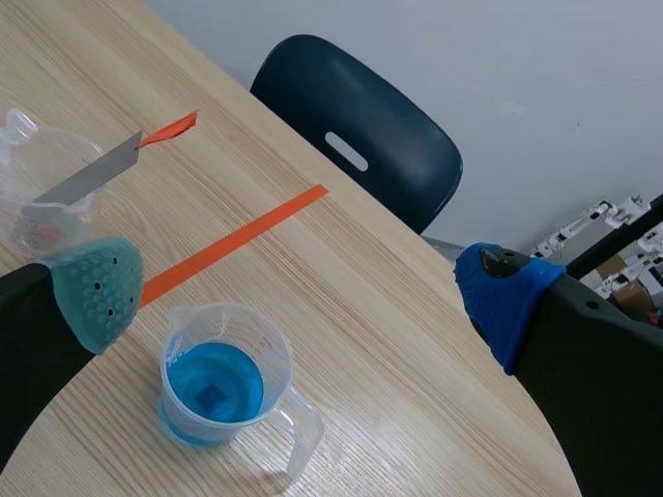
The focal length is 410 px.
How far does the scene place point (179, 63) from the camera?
0.63m

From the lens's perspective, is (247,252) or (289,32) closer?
(247,252)

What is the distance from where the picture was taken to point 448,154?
710mm

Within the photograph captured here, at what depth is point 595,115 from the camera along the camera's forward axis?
52.13 inches

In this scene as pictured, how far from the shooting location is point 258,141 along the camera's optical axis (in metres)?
0.60

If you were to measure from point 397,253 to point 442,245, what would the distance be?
52.49 inches

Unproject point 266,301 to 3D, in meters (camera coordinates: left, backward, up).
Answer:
(0.076, -0.433, -0.059)

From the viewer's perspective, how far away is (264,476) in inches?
12.88

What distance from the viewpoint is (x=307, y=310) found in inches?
17.68

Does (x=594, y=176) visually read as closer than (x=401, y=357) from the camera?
No

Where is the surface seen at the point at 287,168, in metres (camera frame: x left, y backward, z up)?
(0.073, -0.587, 0.113)

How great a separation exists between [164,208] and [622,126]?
151.6 centimetres

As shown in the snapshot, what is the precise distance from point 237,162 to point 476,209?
1326 mm

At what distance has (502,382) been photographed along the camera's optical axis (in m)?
0.51

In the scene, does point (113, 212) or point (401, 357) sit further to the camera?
point (401, 357)

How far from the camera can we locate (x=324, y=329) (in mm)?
443

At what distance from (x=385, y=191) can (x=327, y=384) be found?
1.490 feet

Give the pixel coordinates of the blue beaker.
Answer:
(223, 384)
